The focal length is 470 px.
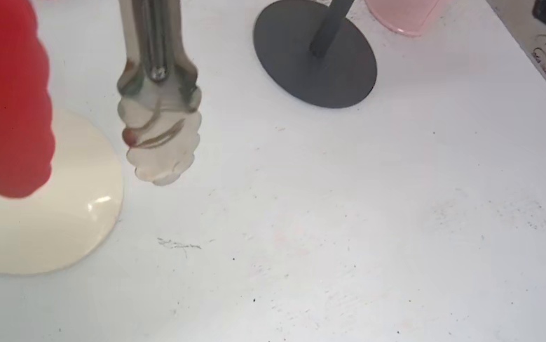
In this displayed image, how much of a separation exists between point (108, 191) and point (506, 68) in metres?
0.516

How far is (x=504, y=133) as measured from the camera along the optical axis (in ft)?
1.867

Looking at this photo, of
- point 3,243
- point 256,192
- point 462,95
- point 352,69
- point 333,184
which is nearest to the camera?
point 3,243

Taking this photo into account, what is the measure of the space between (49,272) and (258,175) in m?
0.190

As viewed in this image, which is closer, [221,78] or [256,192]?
[256,192]

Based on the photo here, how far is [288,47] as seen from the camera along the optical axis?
1.689 ft

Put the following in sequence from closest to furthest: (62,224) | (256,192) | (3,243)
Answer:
(3,243) < (62,224) < (256,192)

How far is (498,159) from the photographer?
0.543 m

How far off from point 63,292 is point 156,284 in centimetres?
6.6

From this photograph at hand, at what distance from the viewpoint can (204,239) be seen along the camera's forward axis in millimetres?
371

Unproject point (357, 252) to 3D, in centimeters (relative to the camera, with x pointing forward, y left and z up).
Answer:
(41.5, -7.2, -6.9)

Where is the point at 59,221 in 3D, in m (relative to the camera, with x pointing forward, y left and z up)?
(0.335, 0.158, -0.036)

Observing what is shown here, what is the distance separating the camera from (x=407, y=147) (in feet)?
1.654

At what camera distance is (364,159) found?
474 millimetres

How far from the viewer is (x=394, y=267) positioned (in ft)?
1.380

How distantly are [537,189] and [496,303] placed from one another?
0.159 metres

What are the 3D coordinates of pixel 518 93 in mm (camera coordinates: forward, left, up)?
(616, -295, 82)

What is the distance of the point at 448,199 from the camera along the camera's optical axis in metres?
0.486

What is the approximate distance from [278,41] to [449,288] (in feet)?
0.935

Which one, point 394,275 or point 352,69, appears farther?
point 352,69

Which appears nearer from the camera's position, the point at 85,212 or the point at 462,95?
the point at 85,212

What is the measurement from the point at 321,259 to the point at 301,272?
0.078 feet

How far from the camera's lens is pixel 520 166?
54.8 cm
